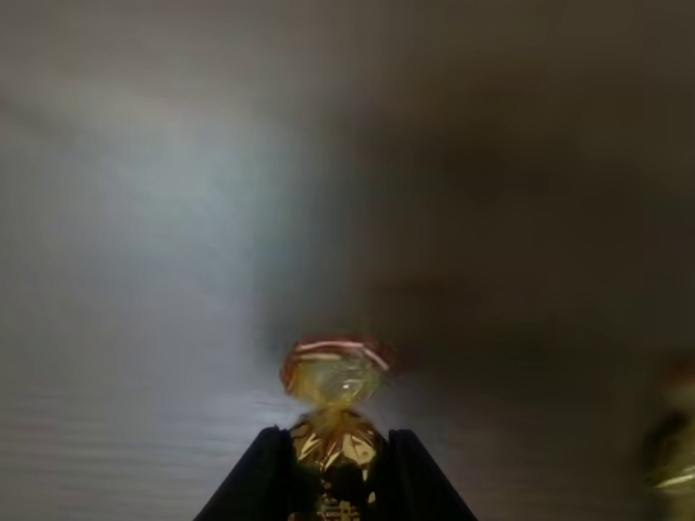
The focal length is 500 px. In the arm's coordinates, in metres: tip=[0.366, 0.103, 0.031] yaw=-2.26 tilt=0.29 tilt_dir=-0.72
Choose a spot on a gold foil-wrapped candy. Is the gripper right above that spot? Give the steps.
Gold foil-wrapped candy: pixel (336, 370)
Where the gripper would land: (349, 432)
Gap right in the picture ≈ -0.003 m
Gap up in the picture ≈ 0.016 m
Picture right, in the arm's axes = (cos(yaw), sin(yaw)) = (cos(-2.26), sin(-2.26)) = (-0.636, -0.772)
Picture up, in the arm's axes = (-sin(yaw), cos(yaw)) = (0.772, -0.636)
Move = gap right × picture right + gap up × picture up = -0.003 × (-0.636, -0.772) + 0.016 × (0.772, -0.636) = (0.014, -0.008) m
Goal = tip + move = (0.366, 0.103) + (0.014, -0.008) = (0.380, 0.095) m
Length of the move = √(0.014² + (-0.008)²) = 0.016 m
Lined up (within 0.02 m)? 0.016 < 0.02, so yes
